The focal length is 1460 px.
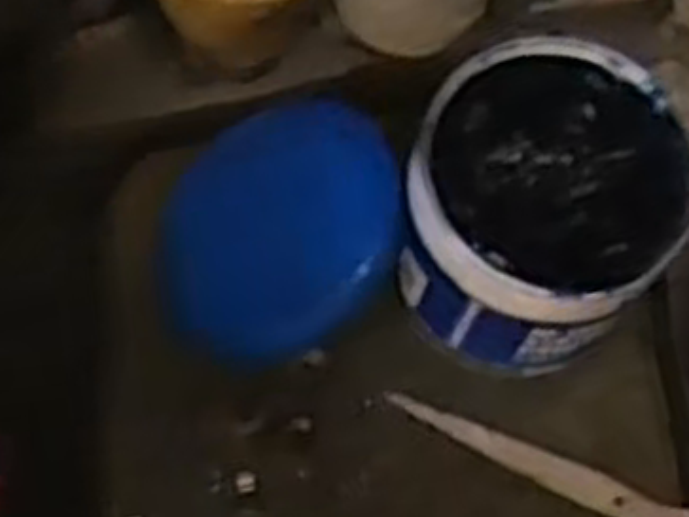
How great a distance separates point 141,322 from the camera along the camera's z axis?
57.4cm

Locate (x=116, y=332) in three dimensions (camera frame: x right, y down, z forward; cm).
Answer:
(-9.0, 2.9, 57.4)

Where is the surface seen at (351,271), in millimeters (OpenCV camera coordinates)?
(2, 5, 565)

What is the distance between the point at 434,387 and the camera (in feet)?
1.893

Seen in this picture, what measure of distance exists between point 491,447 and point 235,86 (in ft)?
0.626

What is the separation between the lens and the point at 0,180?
597 millimetres

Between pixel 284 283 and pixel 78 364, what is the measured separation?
8.7cm

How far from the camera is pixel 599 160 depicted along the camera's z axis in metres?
0.570

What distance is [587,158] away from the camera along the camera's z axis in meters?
0.571

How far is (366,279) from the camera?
56.1cm

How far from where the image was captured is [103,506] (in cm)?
54.3

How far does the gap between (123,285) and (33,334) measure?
41mm

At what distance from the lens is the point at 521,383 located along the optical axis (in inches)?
22.79

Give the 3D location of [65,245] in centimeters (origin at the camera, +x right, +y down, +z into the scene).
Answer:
(-11.3, -0.5, 58.7)

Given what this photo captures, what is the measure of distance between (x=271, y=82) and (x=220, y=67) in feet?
0.076

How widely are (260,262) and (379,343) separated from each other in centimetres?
5.7

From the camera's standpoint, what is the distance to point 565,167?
572 millimetres

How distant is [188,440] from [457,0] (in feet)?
0.696
